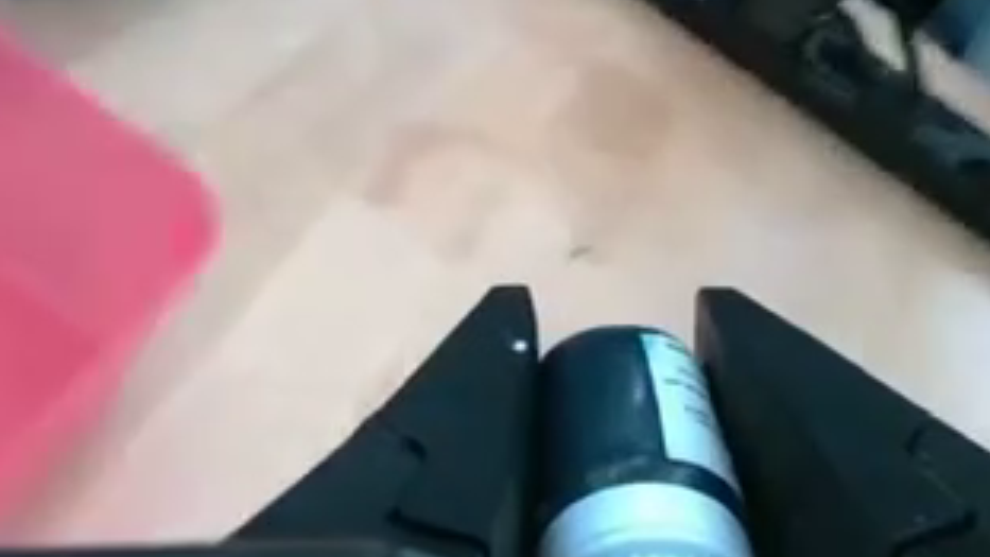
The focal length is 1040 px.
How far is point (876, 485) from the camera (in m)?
0.07
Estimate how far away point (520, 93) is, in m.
0.43
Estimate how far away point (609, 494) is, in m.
0.08
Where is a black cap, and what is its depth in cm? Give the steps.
Location: (631, 488)
Endpoints: (539, 515), (743, 515)
Apparent size = 743 - 539 = 204 px
Physical size: about 1.5 cm
Depth = focal length * physical size / apparent size = 1040 * 1.5 / 204 = 7.6 cm
